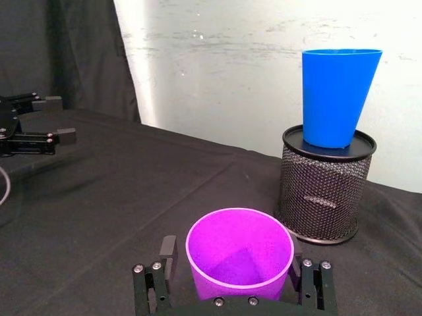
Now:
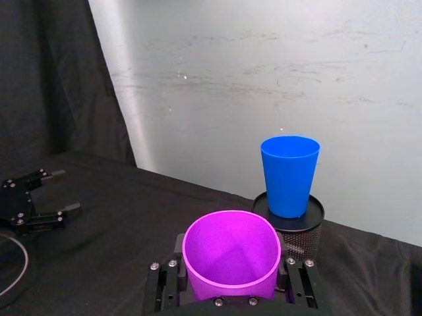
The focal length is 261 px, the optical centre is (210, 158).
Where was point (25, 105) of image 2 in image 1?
[28, 52]
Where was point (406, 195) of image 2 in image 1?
out of view
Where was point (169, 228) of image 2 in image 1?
[177, 177]
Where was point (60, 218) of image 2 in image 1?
[49, 140]
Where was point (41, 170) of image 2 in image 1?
[34, 94]
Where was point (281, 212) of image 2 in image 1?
[321, 140]
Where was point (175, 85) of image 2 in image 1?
[190, 46]
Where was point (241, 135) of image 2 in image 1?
[257, 102]
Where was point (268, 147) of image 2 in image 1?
[309, 58]
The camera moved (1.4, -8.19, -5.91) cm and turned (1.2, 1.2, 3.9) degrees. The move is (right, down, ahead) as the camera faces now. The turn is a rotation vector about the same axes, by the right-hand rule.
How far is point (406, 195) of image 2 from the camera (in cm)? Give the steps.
Match in image 1: out of view, so can't triangulate
Depth ≈ 63.1 cm
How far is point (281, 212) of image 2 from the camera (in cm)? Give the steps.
Match in image 1: (321, 140)
Lens distortion: small
With the camera's turn undone = (321, 140) rotated by (-1.2, -1.2, -3.9) degrees = (313, 138)
Parallax in y = 138 - 212 = -74 px
Pixels from centre = 138 - 158 = -20 px
Depth = (focal length · move down - pixels from centre · move ahead) / parallax = (261 · (-8.19) - (-20) · (-5.91)) / (-74) = (-2137.59 - 118.2) / (-74) = -2255.79 / (-74) = 30.5 cm
